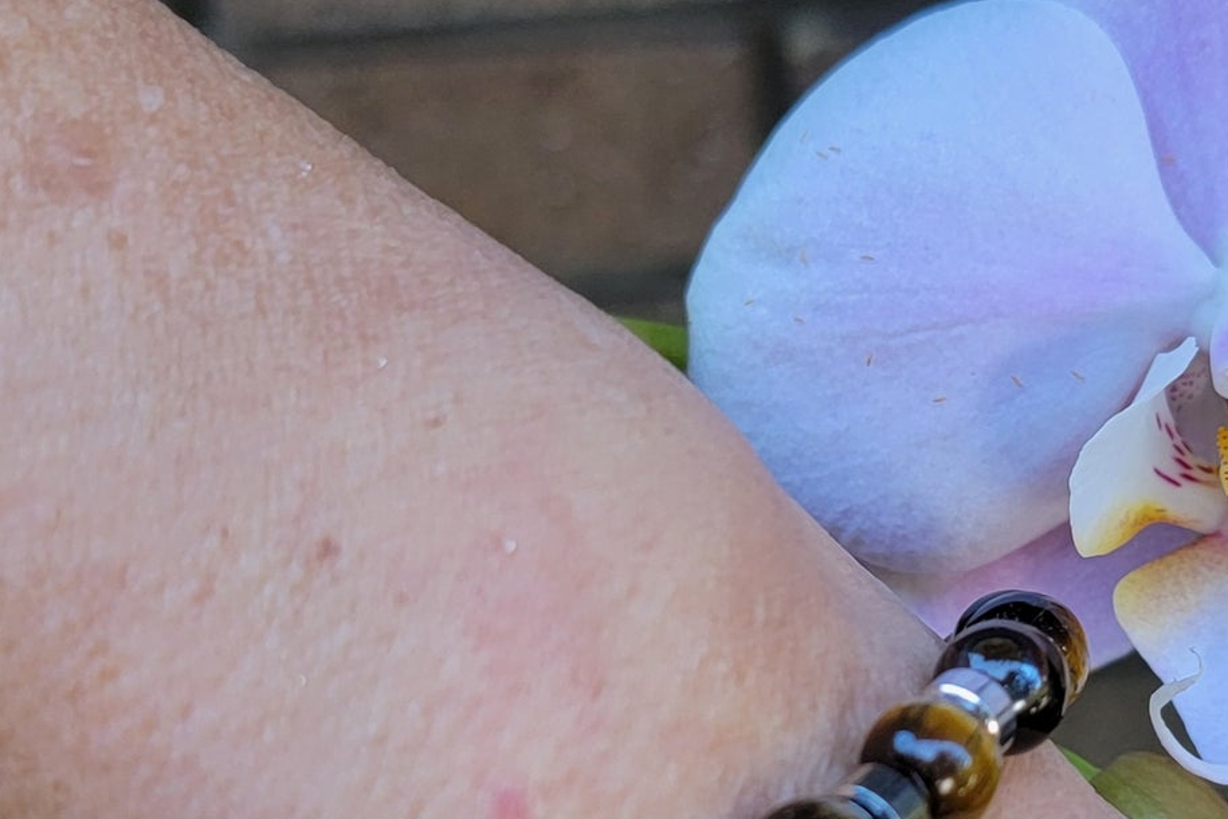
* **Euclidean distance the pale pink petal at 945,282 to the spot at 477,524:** 4 centimetres
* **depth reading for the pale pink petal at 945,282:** 19 centimetres
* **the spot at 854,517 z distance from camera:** 19 centimetres
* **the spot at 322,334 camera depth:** 17 centimetres
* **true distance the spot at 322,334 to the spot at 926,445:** 4 centimetres
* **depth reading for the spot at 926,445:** 19 centimetres
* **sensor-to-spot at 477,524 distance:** 17 centimetres
